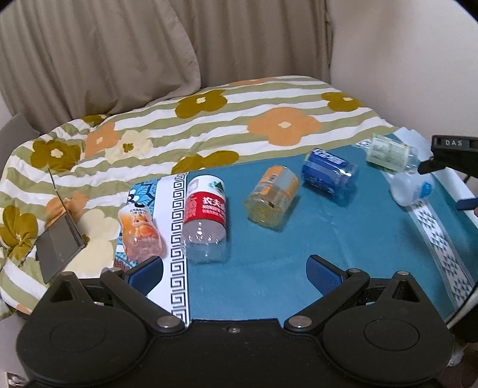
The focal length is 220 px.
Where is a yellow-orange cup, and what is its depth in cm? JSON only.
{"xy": [273, 196], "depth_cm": 29.7}
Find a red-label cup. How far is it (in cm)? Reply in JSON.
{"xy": [206, 219], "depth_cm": 28.5}
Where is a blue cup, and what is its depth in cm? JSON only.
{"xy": [328, 176], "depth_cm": 32.0}
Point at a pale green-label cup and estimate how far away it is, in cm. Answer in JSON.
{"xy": [390, 155], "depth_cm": 34.0}
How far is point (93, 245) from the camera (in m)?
0.569
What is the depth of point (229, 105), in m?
0.947
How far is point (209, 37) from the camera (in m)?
1.021
